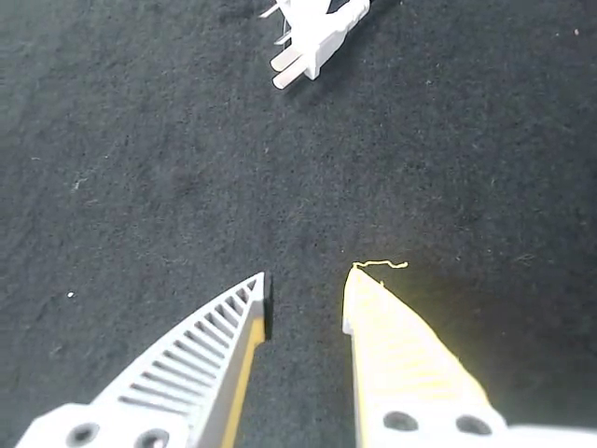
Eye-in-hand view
Find the distance between the small plugs at (x=312, y=41) and the camera. Reply in plain English. The z-distance from the camera to the small plugs at (x=312, y=41) is 173 mm.
Find the distance between point (x=74, y=413) and the camera. Reply in plain English. The z-distance from the camera to point (x=74, y=413) is 75 mm.
Find the distance between point (x=46, y=160) and the camera. Reply in plain English. The z-distance from the camera to point (x=46, y=160) is 203 mm.
Find the distance between point (x=20, y=105) and the camera. Reply in plain English. The z-distance from the camera to point (x=20, y=105) is 217 mm.
Find the distance between point (x=192, y=342) and the camera. Reply in plain English. The z-distance from the camera to point (x=192, y=342) is 98 mm.
